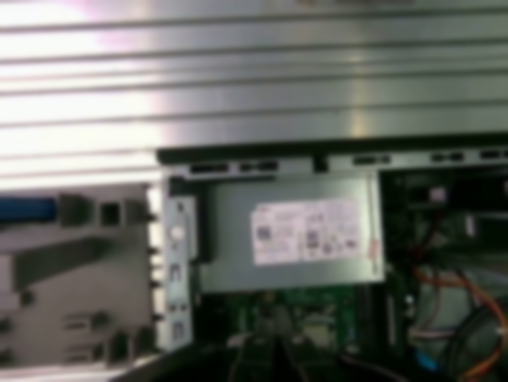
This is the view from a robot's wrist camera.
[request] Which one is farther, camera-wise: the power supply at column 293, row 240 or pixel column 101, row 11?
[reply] pixel column 101, row 11
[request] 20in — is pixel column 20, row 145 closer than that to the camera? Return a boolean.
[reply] True
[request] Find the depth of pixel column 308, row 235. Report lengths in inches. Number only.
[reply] 8.8
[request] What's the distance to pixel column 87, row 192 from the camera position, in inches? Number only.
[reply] 14.7
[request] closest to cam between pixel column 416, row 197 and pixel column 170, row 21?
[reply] pixel column 416, row 197
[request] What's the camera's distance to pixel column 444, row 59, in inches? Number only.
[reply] 15.5
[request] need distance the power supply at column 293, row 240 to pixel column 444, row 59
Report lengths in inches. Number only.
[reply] 13.4
